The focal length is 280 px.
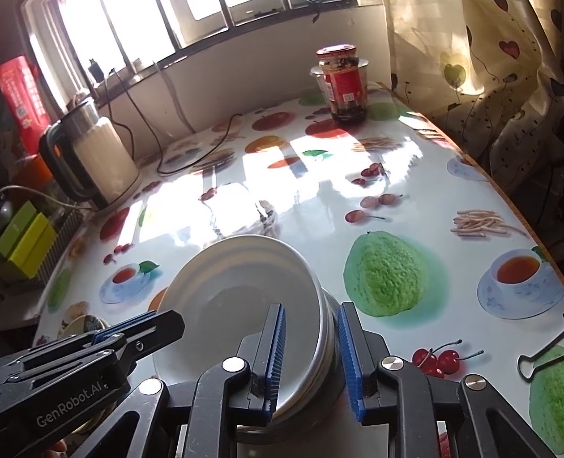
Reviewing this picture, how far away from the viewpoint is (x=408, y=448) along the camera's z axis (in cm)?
4.0

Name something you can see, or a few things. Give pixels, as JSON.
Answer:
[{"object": "grey metal bowl", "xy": [327, 365]}]

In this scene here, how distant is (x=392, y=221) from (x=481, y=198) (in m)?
0.108

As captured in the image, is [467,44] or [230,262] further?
[467,44]

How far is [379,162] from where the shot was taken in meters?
0.335

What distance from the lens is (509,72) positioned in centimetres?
33.9

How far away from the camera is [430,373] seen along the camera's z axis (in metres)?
0.152

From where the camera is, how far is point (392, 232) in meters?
0.251

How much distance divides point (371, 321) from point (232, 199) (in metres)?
0.252

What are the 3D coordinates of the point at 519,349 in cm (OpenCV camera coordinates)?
(17.3, 8.8, 13.1)

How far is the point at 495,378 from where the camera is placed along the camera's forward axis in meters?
0.127

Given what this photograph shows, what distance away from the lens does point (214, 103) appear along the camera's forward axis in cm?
62.9

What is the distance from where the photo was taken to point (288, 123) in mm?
519

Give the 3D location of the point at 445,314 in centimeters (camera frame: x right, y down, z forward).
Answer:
(12.5, 6.6, 17.7)

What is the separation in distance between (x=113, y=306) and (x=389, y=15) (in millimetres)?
709

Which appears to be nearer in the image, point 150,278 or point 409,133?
point 150,278

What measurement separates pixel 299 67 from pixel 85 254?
0.615 metres

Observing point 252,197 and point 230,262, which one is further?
point 252,197
